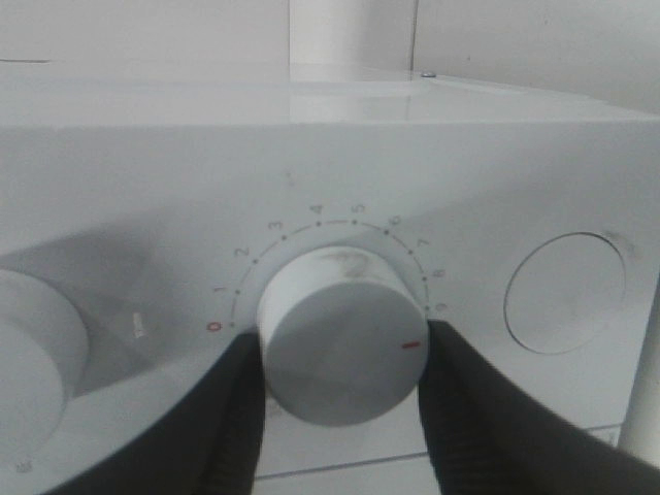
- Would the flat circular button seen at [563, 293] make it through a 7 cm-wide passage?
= Yes.
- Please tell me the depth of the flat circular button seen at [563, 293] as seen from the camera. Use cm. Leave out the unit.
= 13.4
